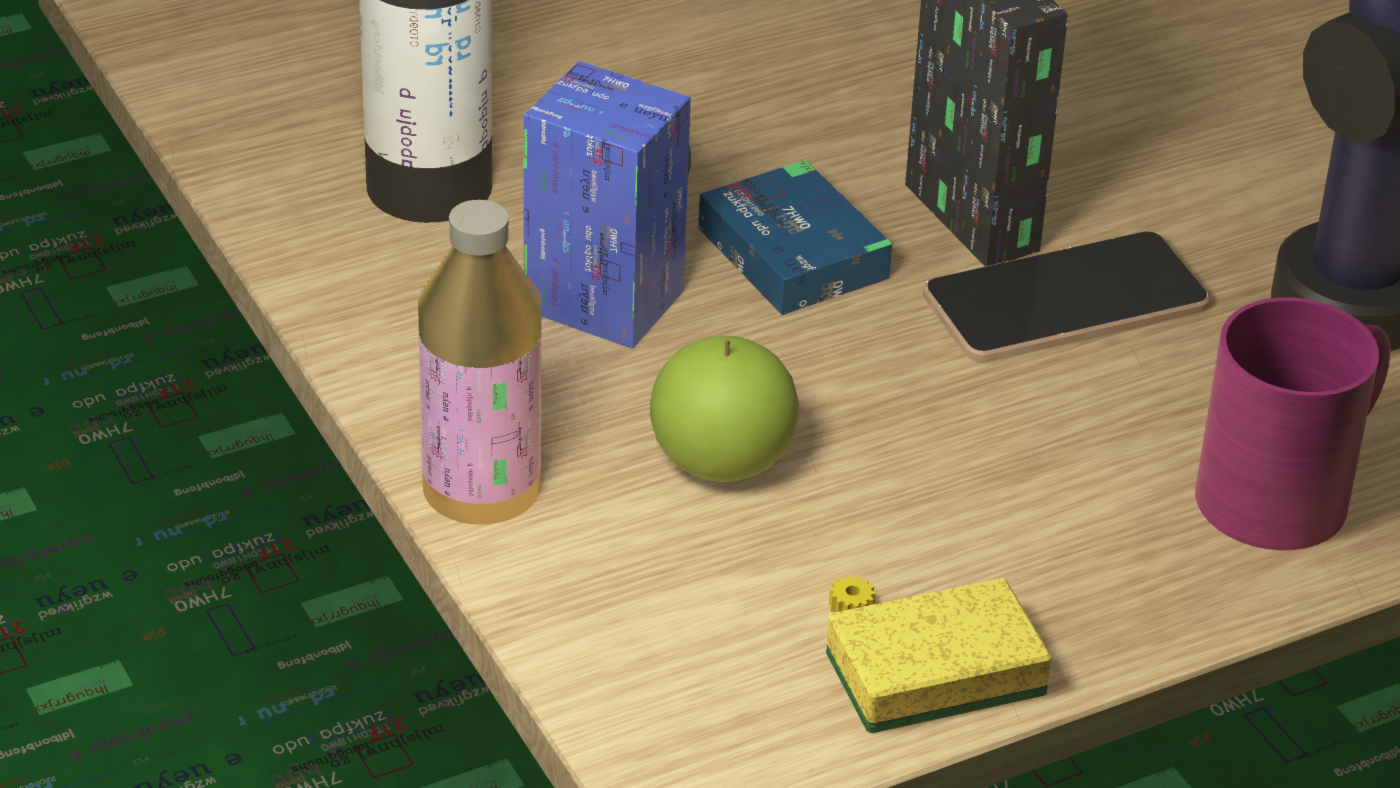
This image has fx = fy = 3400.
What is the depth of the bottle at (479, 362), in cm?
177.0
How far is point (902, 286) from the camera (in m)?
1.989
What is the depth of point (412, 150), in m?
1.990
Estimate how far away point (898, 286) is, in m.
1.989
